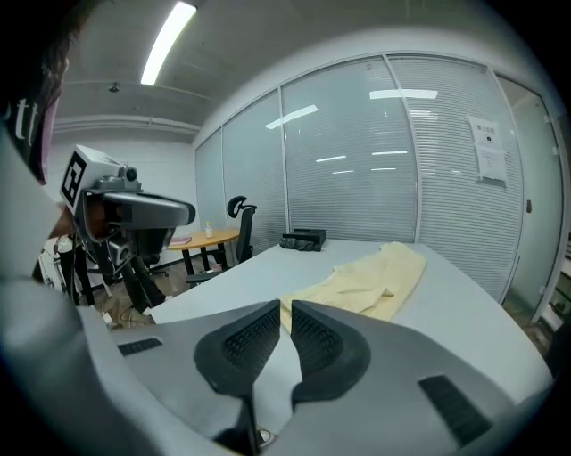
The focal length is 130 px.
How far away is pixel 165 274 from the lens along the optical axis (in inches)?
69.31

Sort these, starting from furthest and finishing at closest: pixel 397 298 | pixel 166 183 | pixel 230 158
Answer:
pixel 166 183 > pixel 230 158 > pixel 397 298

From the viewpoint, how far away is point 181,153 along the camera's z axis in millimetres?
2024

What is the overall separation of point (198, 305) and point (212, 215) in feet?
6.625

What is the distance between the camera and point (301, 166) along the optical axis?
1.113m

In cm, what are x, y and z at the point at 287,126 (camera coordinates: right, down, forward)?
(2.0, -99.6, 109.7)

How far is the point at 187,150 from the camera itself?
6.890 ft

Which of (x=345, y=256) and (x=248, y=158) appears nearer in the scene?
(x=345, y=256)

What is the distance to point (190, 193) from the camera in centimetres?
222.2

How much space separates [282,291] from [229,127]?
2.117 meters

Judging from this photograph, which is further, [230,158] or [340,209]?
[230,158]

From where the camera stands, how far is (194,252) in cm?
253.1

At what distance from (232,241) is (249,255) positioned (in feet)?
3.144

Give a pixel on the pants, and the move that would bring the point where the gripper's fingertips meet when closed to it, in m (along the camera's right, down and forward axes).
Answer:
(369, 280), offset (0.272, 0.101, 0.265)

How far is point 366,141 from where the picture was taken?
0.790 m

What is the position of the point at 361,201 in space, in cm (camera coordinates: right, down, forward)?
(56.0, -21.8, 90.4)

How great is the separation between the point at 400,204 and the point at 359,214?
30.2cm

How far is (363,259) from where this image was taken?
553mm
